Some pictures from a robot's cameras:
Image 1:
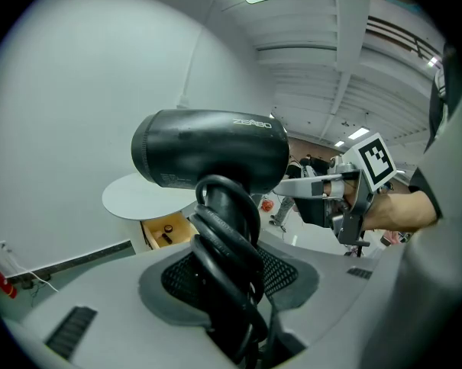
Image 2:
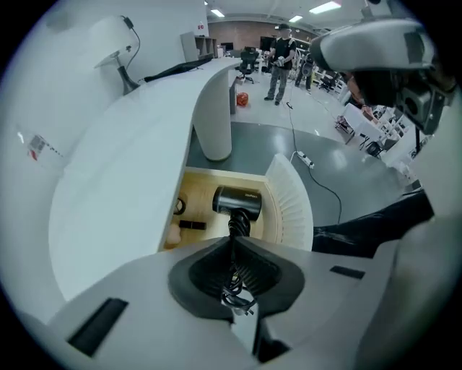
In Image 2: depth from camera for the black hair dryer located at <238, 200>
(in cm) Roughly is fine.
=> 26 centimetres
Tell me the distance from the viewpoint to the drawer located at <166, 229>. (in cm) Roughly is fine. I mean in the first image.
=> 59 centimetres
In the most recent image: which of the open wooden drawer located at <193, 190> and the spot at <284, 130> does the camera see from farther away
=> The spot at <284, 130>
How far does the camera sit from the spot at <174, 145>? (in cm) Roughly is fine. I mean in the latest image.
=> 11 centimetres
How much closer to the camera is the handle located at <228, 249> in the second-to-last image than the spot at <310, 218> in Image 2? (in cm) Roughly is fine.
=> 6 centimetres
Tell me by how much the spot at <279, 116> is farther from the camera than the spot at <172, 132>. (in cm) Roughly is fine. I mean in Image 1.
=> 367 centimetres
